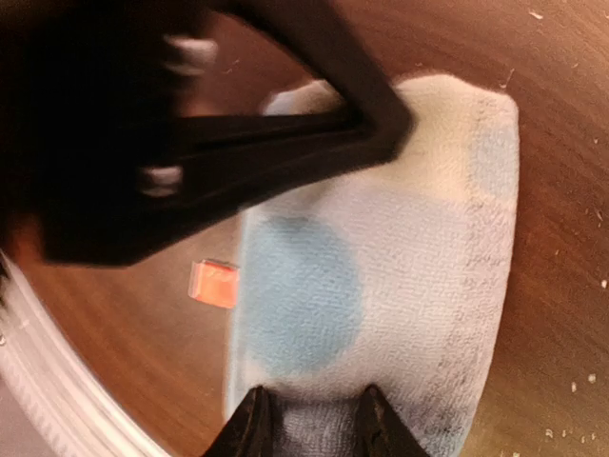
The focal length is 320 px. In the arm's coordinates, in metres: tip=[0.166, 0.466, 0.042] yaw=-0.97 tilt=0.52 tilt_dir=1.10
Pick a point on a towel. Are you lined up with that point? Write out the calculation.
Towel: at (375, 268)
Where the gripper would land: (314, 399)
Error right in the picture: about 0.019 m
Error up in the picture: about 0.043 m
Picture right, in the arm's axes = (cos(yaw), sin(yaw)) = (cos(-0.97), sin(-0.97)) = (0.565, -0.825)
Picture up, in the arm's axes = (-sin(yaw), cos(yaw)) = (0.825, 0.565)
Move = error right * picture right + error up * picture up = 0.019 * (0.565, -0.825) + 0.043 * (0.825, 0.565) = (0.046, 0.009) m
Goal = tip + move = (0.166, 0.466) + (0.046, 0.009) = (0.212, 0.475) m
Length of the move = sqrt(0.046^2 + 0.009^2) = 0.047 m
Lined up (within 0.02 m)? 0.047 >= 0.02, so no
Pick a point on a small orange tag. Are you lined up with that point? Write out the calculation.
Small orange tag: at (214, 280)
Where the gripper would land: (314, 399)
Error right in the picture: about -0.049 m
Error up in the picture: about 0.034 m
Picture right, in the arm's axes = (cos(yaw), sin(yaw)) = (cos(-0.97), sin(-0.97)) = (0.565, -0.825)
Picture up, in the arm's axes = (-sin(yaw), cos(yaw)) = (0.825, 0.565)
Move = error right * picture right + error up * picture up = -0.049 * (0.565, -0.825) + 0.034 * (0.825, 0.565) = (0.000, 0.060) m
Goal = tip + move = (0.166, 0.466) + (0.000, 0.060) = (0.166, 0.526) m
Length of the move = sqrt(0.000^2 + 0.060^2) = 0.060 m
Lined up (within 0.02 m)? 0.060 >= 0.02, so no
